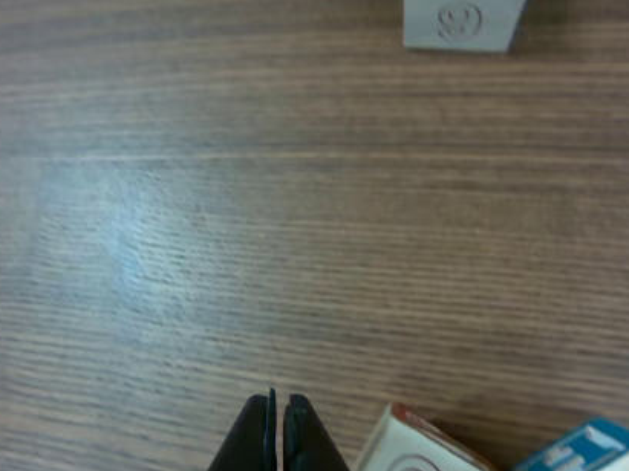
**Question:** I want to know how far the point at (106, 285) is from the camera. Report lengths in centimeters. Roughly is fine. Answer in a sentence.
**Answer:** The point at (106, 285) sits 16 cm from the camera.

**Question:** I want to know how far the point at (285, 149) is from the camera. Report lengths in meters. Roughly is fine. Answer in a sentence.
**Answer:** In this image, the depth of the point at (285, 149) is roughly 0.16 m.

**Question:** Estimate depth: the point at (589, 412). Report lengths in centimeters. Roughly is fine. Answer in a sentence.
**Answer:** The point at (589, 412) lies at roughly 13 cm from the camera.

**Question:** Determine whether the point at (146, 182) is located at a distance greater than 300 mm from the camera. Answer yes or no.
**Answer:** no

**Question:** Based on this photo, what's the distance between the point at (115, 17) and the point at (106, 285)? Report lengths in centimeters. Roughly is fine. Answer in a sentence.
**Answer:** distance from the point at (115, 17) to the point at (106, 285) is roughly 10 cm

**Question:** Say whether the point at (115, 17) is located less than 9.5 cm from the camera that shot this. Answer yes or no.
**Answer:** no

